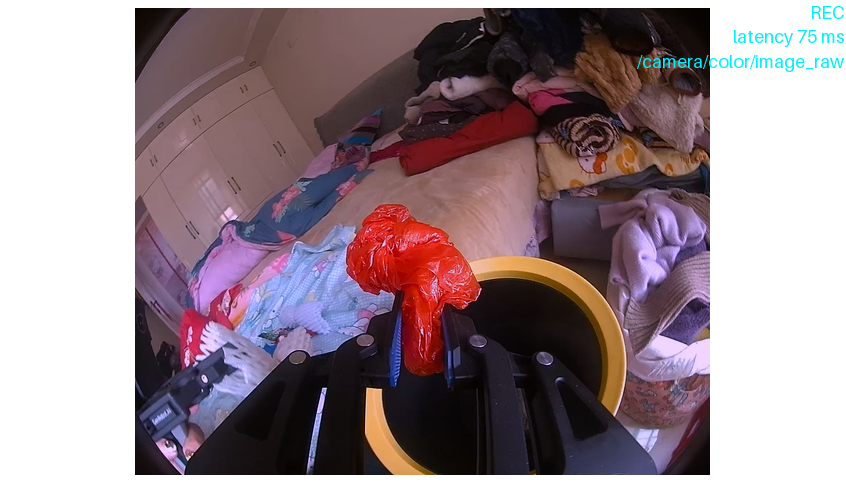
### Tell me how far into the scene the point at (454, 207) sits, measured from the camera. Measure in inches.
18.2 in

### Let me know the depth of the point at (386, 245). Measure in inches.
5.5 in

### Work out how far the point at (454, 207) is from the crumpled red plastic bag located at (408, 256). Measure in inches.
13.9 in

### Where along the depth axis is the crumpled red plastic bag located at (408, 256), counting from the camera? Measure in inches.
5.1 in

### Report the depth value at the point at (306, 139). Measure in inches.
102.2 in

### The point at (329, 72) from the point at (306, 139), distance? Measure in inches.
49.6 in

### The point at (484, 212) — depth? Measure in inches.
17.6 in

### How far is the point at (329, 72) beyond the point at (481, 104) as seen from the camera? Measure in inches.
35.9 in

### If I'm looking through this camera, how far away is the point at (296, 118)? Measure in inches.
92.6 in

